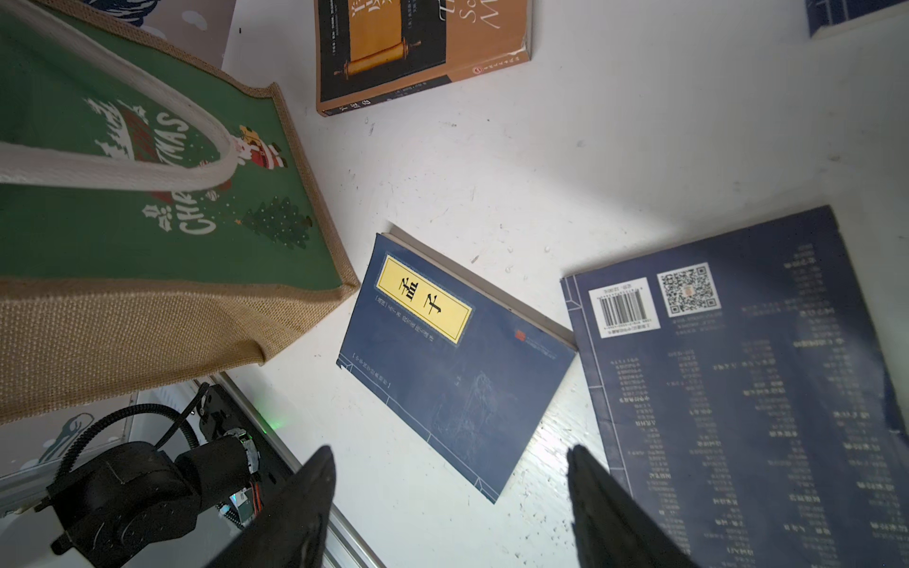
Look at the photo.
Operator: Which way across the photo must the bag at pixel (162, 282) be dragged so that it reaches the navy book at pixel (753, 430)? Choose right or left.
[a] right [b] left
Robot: a
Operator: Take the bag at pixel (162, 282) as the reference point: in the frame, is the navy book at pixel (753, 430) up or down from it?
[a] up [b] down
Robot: b
